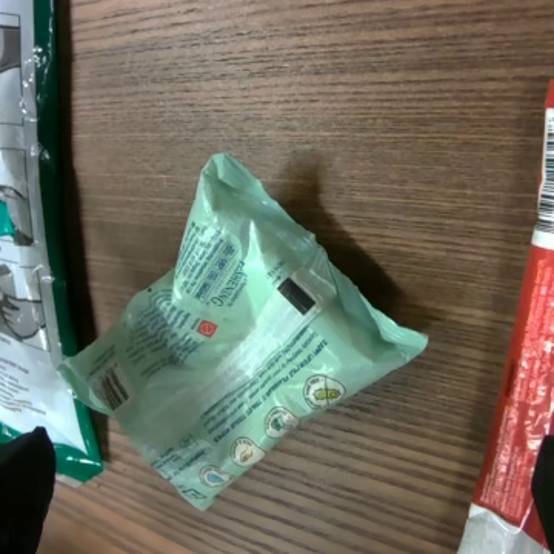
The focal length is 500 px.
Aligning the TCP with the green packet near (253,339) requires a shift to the left.
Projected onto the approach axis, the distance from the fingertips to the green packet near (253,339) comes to 5.6 centimetres.
